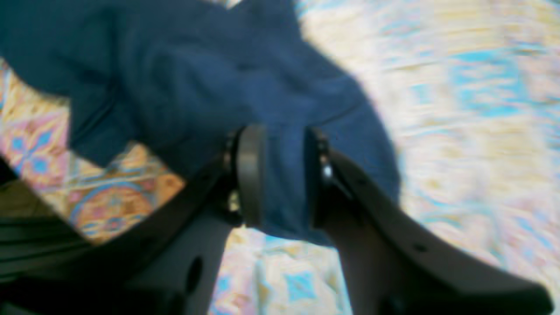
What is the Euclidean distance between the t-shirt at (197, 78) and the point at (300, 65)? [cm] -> approx. 12.2 centimetres
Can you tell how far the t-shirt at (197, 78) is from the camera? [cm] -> approx. 26.8 centimetres
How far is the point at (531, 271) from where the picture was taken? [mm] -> approx. 254 millimetres
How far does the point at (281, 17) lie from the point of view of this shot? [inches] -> approx. 11.9 inches
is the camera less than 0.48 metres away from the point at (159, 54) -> yes
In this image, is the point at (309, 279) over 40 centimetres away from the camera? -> no
